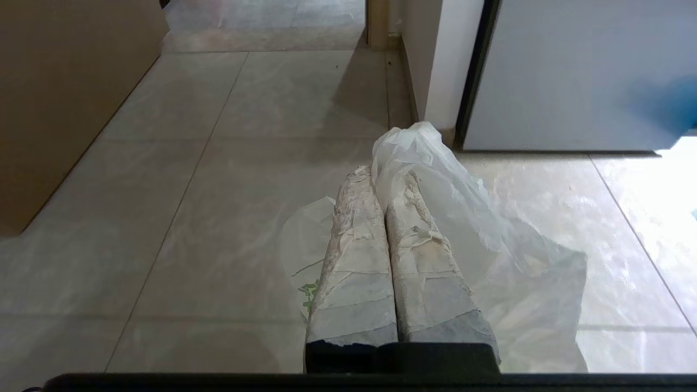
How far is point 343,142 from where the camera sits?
45.02 inches

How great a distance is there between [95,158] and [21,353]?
2.026ft

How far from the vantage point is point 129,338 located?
749 mm

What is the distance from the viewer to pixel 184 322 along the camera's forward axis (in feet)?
2.521

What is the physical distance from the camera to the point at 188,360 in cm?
71.6

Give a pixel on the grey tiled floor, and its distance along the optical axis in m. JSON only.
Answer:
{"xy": [218, 163], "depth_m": 1.099}

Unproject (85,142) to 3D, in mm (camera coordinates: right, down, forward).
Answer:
(-865, -186, 1147)

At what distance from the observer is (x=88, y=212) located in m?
0.983

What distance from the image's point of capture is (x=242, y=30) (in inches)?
67.66

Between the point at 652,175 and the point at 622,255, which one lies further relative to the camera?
the point at 652,175

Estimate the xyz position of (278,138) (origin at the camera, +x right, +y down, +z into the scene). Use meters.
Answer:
(-0.234, -0.202, 1.166)

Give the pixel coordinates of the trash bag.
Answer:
(489, 244)

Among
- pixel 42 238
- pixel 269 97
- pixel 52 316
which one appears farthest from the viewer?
pixel 269 97

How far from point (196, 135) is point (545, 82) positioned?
1068 mm

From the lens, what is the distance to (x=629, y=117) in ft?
3.149

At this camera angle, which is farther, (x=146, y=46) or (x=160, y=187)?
(x=146, y=46)

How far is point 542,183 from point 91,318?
1188 millimetres

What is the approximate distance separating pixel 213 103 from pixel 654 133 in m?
1.430

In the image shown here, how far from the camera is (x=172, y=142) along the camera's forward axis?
117.1 centimetres
